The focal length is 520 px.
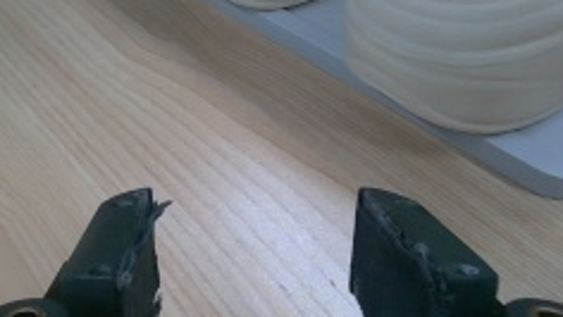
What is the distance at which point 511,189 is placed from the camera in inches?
7.81

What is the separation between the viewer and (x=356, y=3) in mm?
188

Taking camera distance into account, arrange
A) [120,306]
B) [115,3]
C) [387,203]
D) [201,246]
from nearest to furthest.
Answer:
[120,306] < [387,203] < [201,246] < [115,3]

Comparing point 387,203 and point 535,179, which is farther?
point 535,179

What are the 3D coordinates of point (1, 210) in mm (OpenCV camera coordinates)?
(-127, 23, 220)

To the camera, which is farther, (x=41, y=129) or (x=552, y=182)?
(x=41, y=129)

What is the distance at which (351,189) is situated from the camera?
0.206 meters

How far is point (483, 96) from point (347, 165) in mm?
56

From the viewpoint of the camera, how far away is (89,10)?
29.2 cm

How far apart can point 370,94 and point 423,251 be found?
155 mm

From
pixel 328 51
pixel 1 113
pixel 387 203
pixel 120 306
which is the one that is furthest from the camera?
pixel 1 113

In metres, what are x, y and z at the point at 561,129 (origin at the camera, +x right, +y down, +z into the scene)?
(0.098, -0.009, 0.198)

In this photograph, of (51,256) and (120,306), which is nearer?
(120,306)

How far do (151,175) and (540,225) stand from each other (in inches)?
5.88

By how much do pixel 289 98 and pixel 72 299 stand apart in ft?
0.580

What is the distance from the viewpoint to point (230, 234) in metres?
0.200

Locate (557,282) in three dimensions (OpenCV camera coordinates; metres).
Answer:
(0.089, 0.041, 0.178)

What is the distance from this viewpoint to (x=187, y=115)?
0.238m

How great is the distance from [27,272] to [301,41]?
6.16 inches

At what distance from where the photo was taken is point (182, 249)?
19.9 centimetres

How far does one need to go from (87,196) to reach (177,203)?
0.141 feet

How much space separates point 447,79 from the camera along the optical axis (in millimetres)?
175

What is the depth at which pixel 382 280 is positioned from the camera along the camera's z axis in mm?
91
